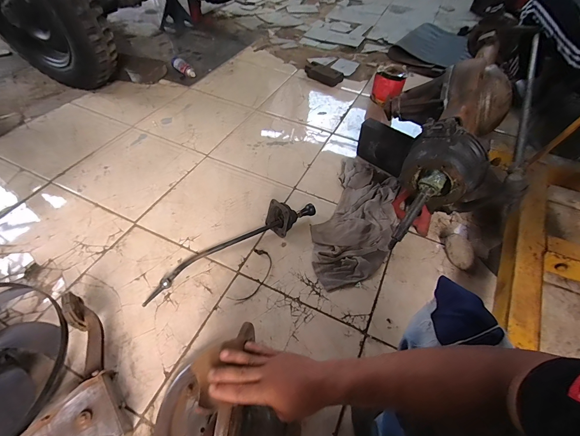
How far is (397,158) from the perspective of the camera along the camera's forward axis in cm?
110.7

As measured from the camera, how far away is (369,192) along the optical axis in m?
1.03

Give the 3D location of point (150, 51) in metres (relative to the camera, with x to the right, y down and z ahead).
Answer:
(-0.800, -0.950, 1.682)

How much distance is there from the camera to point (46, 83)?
4.614 ft

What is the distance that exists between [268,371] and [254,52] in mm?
1733

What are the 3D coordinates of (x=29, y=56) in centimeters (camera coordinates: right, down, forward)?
(-115.0, -71.2, 130.5)

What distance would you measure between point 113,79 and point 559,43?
1.87 meters

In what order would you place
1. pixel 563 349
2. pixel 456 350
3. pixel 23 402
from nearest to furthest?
pixel 456 350, pixel 23 402, pixel 563 349

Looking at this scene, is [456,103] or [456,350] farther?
[456,103]

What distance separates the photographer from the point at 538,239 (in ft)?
2.42

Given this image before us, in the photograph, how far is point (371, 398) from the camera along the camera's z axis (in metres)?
0.36

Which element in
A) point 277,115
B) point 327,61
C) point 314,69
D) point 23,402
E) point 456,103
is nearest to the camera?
point 23,402

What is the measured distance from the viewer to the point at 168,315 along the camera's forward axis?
2.580 ft

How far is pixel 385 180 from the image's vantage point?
3.535 ft

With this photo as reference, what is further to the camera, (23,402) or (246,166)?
(246,166)

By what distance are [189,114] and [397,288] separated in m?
1.14

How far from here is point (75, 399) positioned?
0.59 metres

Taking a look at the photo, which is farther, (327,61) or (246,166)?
(327,61)

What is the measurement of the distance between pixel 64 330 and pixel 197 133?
2.817 ft

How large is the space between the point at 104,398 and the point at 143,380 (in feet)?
0.31

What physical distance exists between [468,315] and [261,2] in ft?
8.21

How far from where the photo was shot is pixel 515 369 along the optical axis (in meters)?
0.29

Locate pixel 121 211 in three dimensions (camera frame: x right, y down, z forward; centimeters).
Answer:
(-56.9, -2.2, 98.8)
